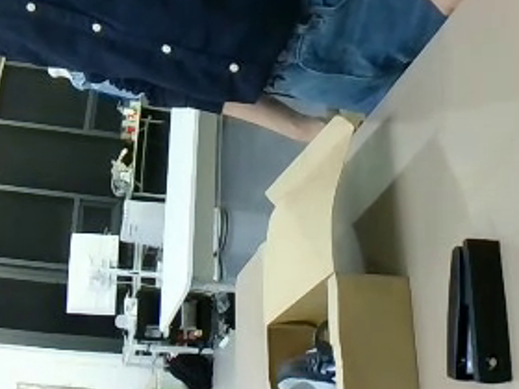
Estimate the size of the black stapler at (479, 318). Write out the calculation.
True span ≈ 11.8 cm
Edge pixels: (479, 239), (479, 382)
Span in pixels = 382 - 239 = 143 px
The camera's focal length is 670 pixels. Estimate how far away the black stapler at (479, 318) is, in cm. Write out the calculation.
Depth = focal length × true span / span in pixels = 670 × 11.8 / 143 = 55.3 cm
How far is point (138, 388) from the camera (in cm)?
602.9
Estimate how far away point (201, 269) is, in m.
2.122
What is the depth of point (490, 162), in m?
0.584
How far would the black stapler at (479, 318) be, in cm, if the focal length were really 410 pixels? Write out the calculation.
Depth = focal length × true span / span in pixels = 410 × 11.8 / 143 = 33.8 cm
